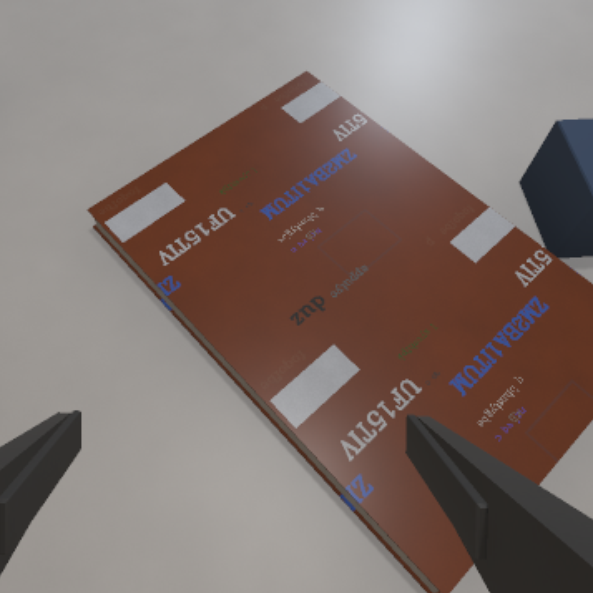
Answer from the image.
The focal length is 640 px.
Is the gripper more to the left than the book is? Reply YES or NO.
YES.
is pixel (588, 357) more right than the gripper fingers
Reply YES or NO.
YES.
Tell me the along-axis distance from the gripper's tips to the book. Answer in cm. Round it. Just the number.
15
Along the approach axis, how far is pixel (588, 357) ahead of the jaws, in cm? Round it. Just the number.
14
